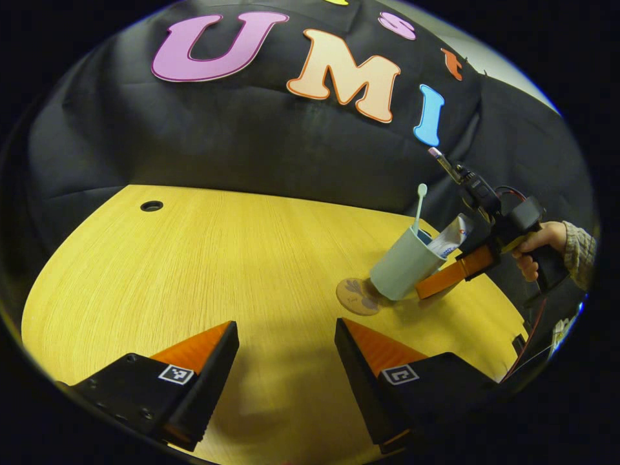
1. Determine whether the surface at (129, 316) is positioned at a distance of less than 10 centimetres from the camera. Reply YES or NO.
NO
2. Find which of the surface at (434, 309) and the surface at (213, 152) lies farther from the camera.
the surface at (213, 152)
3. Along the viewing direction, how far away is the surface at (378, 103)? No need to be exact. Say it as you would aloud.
forty-eight centimetres
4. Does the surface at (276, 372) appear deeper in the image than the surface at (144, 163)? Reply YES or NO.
NO
